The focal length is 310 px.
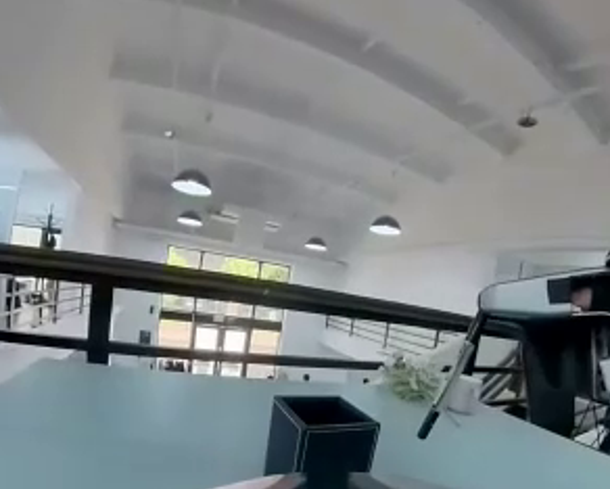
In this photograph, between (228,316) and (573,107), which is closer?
(573,107)

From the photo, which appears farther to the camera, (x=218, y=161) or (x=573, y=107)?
(x=218, y=161)

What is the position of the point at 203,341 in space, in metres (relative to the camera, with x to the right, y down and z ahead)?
(-2.266, 2.067, 6.582)

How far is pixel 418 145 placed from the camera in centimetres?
520.7

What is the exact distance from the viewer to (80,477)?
0.846 ft

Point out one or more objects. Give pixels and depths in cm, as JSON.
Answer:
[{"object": "pen holder", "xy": [322, 439], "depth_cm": 25.1}]

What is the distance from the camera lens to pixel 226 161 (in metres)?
6.116

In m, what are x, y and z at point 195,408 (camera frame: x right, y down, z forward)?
(-0.215, 0.301, 0.529)

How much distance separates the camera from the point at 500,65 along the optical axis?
324.6 cm

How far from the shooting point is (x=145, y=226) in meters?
6.760

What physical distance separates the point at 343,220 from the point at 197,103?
12.962ft

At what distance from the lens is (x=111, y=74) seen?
162.49 inches

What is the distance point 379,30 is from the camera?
3385mm

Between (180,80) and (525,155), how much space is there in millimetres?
5404

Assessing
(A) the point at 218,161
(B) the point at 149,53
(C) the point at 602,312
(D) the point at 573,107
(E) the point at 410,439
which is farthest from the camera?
(A) the point at 218,161

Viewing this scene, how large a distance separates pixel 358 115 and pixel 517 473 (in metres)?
5.089

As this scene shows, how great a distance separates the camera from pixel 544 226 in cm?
450.2

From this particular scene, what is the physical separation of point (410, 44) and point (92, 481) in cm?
439.6
